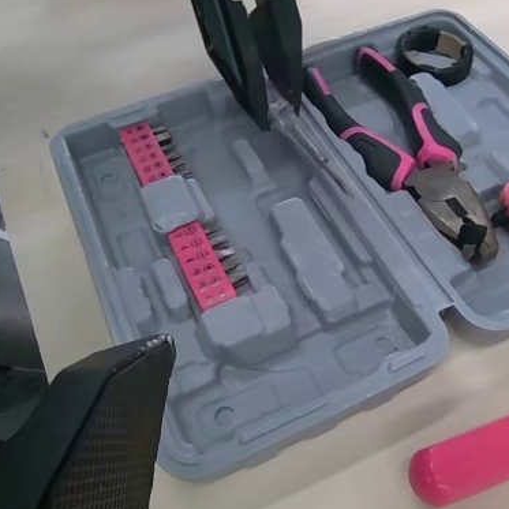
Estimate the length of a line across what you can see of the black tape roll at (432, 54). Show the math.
Actual span ≈ 4.4 cm
Edges: (397, 44), (470, 65)
Span in the image = sqrt((470 - 397)^2 + (65 - 44)^2) = 76 px
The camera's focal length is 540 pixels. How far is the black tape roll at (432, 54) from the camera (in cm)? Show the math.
Depth = focal length * actual span / span in the image = 540 * 4.4 / 76 = 31.3 cm
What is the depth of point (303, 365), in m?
0.210
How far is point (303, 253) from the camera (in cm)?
23.5
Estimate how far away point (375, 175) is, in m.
0.260
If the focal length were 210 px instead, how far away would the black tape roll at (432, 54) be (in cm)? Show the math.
Depth = focal length * actual span / span in the image = 210 * 4.4 / 76 = 12.2 cm
